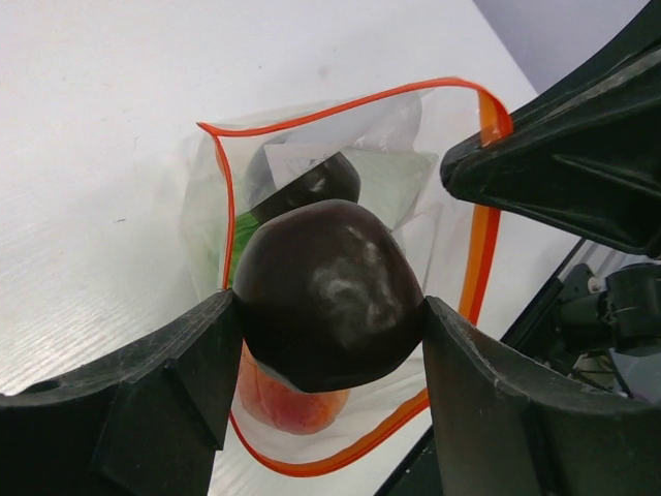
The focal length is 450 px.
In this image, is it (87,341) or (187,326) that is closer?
(187,326)

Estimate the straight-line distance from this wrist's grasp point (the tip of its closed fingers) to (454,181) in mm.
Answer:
63

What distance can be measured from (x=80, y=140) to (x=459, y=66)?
478 millimetres

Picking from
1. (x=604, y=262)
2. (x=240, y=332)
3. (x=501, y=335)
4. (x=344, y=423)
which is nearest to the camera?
(x=240, y=332)

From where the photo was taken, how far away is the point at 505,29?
0.691 meters

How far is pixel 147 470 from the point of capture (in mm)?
81

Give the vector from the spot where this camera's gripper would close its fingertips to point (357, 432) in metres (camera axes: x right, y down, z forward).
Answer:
(0.023, 0.142, 0.236)

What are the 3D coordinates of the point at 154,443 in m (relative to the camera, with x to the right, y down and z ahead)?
(-0.033, 0.037, 0.084)

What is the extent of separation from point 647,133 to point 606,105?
16 mm

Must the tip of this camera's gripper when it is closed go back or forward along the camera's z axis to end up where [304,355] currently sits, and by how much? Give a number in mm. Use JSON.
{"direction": "back", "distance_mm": 23}

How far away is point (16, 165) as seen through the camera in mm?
335

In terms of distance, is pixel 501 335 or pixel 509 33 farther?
pixel 509 33

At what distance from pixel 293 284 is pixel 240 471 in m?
0.266

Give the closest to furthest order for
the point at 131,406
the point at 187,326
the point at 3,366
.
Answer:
the point at 131,406
the point at 187,326
the point at 3,366

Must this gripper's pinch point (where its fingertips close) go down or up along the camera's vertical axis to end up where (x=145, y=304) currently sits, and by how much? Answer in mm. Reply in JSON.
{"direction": "down", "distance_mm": 24}

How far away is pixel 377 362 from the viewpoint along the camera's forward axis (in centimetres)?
12.6

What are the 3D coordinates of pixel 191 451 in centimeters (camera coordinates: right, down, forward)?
(-3.2, 4.6, 10.2)

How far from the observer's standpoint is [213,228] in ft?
1.259

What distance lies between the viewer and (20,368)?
298mm

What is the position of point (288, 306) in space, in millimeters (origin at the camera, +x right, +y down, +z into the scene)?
(-12, 17, 127)

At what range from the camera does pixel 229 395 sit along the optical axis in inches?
5.26

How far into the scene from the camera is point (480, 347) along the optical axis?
94mm

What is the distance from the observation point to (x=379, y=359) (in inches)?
4.94

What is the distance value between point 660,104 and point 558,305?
435 mm

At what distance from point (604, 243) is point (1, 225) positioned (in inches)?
14.53

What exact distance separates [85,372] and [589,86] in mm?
175

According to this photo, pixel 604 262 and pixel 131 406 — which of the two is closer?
pixel 131 406
